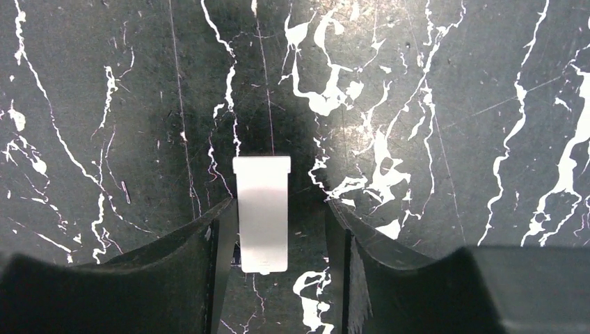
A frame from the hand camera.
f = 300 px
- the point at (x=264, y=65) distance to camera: 12.6 centimeters
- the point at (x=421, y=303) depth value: 4.7 centimeters
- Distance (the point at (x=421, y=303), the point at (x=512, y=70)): 13.3 centimeters
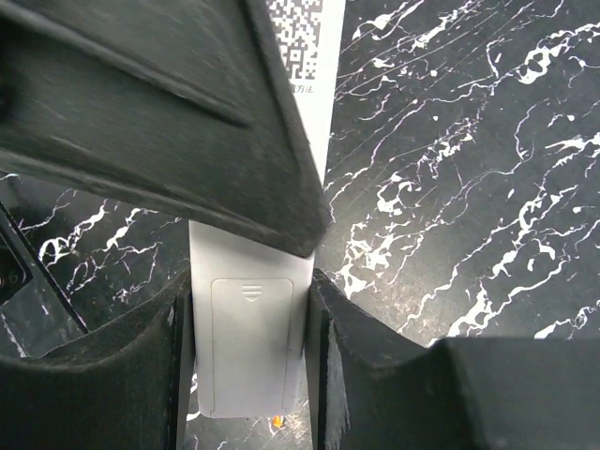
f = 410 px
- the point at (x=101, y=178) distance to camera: 7.6 centimeters
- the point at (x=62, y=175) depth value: 7.2 centimeters
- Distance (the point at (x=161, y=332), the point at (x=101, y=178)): 4.0 centimeters
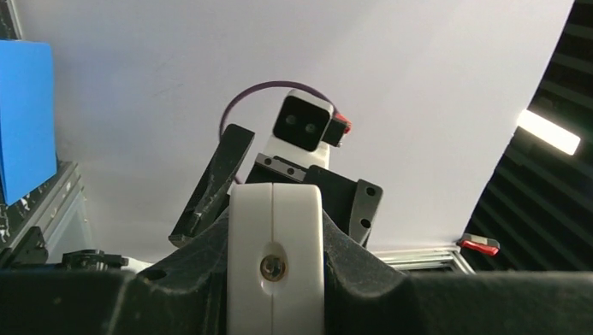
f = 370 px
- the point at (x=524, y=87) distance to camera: 78.1 centimeters
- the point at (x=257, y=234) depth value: 8.2 centimeters
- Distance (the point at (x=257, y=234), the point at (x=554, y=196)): 279.9 centimeters
